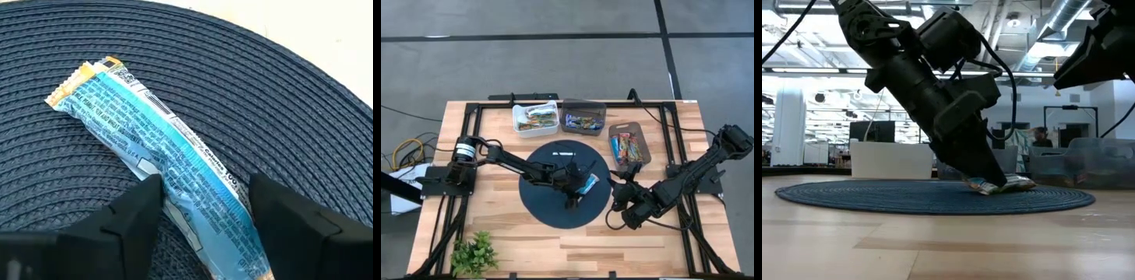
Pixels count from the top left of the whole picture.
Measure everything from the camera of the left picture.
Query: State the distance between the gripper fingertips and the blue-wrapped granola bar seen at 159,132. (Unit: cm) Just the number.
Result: 3.2
